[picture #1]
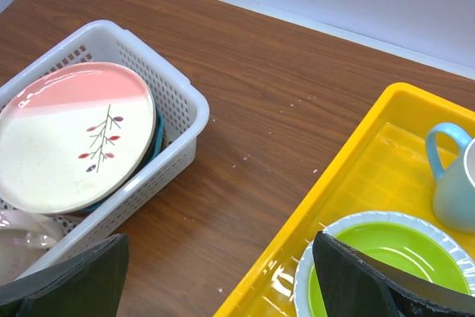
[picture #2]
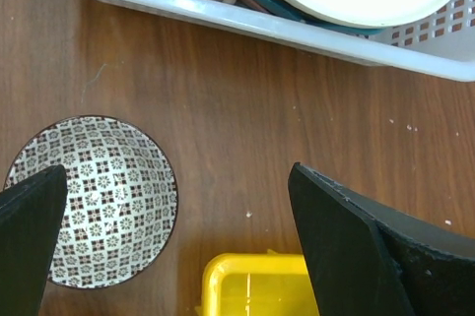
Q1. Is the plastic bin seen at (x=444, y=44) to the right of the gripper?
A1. yes

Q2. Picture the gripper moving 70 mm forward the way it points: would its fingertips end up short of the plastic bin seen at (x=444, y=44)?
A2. yes

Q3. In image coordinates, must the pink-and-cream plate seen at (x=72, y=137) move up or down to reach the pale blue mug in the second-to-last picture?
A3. down

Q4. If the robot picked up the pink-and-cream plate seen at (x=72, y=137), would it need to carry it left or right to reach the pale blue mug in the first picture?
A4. right

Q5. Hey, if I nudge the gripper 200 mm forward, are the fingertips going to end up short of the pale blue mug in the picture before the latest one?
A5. no

